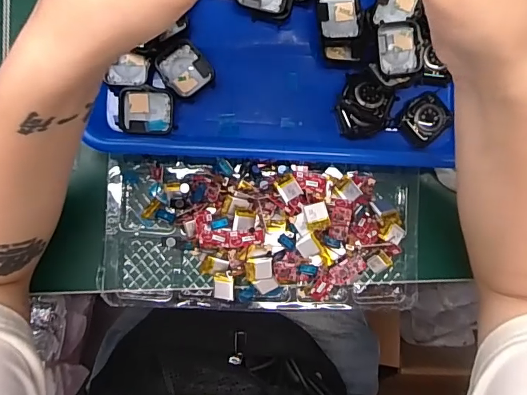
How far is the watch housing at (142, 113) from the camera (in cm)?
35.3
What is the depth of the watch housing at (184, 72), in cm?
35.7
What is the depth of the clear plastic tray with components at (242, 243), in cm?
36.3
